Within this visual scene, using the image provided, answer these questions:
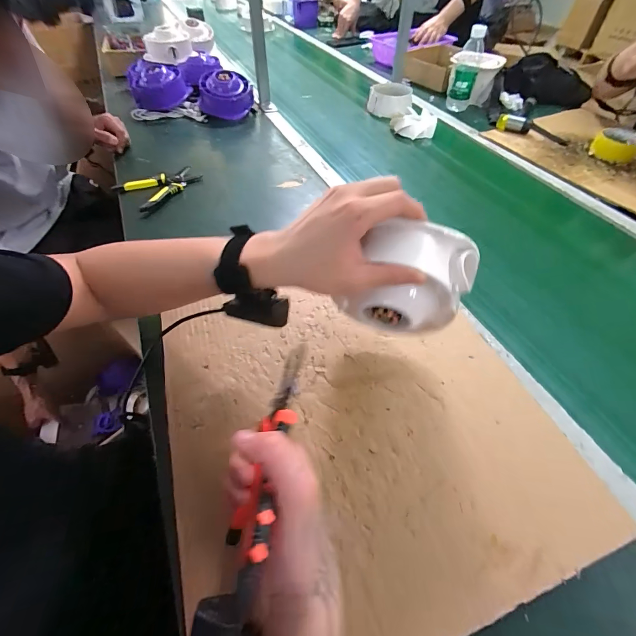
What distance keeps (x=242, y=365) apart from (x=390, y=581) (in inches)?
10.12

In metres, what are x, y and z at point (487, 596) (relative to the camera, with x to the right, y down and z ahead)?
(0.137, 0.226, 0.275)

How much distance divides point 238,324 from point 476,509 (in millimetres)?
335

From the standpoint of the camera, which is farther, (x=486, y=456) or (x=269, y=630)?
(x=486, y=456)

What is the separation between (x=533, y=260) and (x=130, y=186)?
774mm

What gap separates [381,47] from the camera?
130.0 centimetres

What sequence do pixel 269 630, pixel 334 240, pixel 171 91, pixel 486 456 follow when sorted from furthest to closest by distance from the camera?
1. pixel 171 91
2. pixel 486 456
3. pixel 334 240
4. pixel 269 630

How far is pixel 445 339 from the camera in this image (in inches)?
17.07

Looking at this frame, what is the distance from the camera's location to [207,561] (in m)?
0.290

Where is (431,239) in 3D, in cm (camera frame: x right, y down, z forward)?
(10.1, -7.1, 29.8)

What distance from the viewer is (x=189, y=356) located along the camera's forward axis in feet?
1.356

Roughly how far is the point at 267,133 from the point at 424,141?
402 millimetres

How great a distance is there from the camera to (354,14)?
1439 millimetres

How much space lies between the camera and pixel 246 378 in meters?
0.399

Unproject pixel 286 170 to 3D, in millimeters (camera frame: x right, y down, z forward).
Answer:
(-73, -331, 741)

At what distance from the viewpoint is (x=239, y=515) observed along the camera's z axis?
0.901 ft

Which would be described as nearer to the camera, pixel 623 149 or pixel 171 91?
pixel 623 149

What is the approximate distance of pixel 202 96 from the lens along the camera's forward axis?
900 mm

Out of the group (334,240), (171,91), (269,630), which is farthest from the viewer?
(171,91)

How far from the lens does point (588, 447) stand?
362mm

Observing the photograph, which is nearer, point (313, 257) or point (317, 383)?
point (313, 257)

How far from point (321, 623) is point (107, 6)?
7.605ft

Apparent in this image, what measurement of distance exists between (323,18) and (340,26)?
223mm
